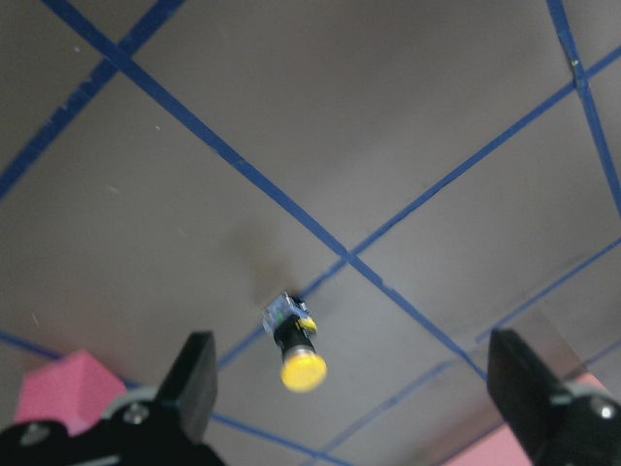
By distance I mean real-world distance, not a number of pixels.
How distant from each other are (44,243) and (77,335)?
98 millimetres

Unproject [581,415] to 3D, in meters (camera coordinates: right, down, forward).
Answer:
(0.056, 0.039, 0.096)

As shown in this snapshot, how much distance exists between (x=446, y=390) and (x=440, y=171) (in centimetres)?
35.8

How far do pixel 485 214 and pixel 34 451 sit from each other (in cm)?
40.2

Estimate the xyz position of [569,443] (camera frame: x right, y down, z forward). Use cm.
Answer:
(4.6, 3.9, 8.2)

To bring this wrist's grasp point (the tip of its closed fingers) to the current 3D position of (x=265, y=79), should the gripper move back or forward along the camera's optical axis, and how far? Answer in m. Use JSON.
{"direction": "forward", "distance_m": 0.134}

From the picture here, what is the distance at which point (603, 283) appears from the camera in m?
0.55

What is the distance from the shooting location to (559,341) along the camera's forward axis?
0.61 m

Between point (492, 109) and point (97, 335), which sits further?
point (97, 335)

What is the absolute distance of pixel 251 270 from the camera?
389mm

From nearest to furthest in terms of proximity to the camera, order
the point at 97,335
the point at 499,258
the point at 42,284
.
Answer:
the point at 42,284
the point at 97,335
the point at 499,258

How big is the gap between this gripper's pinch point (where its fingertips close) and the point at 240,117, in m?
0.20

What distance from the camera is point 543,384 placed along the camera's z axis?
0.11 meters

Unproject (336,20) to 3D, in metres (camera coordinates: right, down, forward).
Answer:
(0.011, -0.131, 0.282)

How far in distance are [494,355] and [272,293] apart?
0.953ft

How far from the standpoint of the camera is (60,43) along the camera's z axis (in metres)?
0.25

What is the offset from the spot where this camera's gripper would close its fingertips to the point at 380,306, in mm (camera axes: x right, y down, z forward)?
(53, 38, 306)

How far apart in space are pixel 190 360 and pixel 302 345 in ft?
0.84

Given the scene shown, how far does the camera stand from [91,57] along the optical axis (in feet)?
0.85

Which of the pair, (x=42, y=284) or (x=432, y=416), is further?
(x=432, y=416)

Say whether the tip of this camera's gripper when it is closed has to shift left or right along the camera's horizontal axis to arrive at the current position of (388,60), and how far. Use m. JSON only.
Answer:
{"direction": "right", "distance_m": 0.036}

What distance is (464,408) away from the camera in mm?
654

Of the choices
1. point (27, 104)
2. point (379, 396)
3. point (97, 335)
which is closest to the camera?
point (27, 104)

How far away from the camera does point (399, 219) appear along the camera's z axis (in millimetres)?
399

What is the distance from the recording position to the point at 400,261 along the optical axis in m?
0.43

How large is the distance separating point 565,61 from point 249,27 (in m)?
0.24

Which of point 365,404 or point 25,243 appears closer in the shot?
point 25,243
